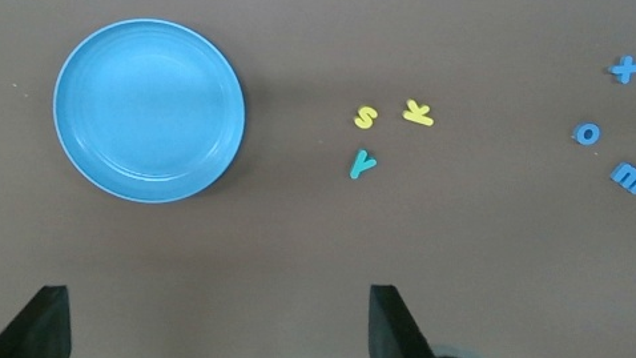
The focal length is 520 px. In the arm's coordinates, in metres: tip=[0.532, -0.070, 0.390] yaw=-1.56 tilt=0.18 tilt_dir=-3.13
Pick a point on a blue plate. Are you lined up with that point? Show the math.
Blue plate: at (149, 109)
Going straight down, the gripper lands at: (242, 62)
Error right in the image ≈ -0.102 m
Error up in the image ≈ -0.048 m
Image right, in the arm's axes = (cos(yaw), sin(yaw)) = (cos(-1.56), sin(-1.56)) = (0.011, -1.000)
Image up, in the arm's axes = (-sin(yaw), cos(yaw)) = (1.000, 0.011)
Move = error right × image right + error up × image up = -0.102 × (0.011, -1.000) + (-0.048) × (1.000, 0.011) = (-0.049, 0.101) m
Goal = tip + move = (0.532, -0.070) + (-0.049, 0.101) = (0.483, 0.031) m
Distance to move = √((-0.049)² + 0.101²) = 0.112 m
Lined up (within 0.02 m)? 0.112 ≥ 0.02, so no
